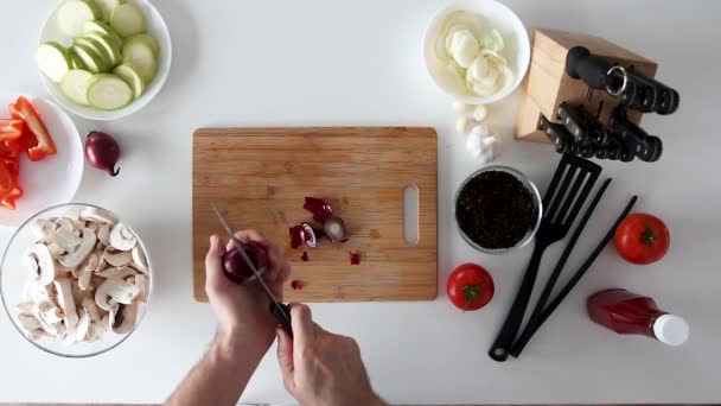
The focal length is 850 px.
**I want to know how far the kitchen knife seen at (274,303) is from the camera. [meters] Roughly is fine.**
1.2 meters

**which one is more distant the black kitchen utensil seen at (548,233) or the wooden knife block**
the black kitchen utensil

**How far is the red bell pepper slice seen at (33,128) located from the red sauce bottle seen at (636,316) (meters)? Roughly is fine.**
0.9 meters

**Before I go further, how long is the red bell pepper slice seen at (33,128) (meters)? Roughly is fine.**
0.1 meters

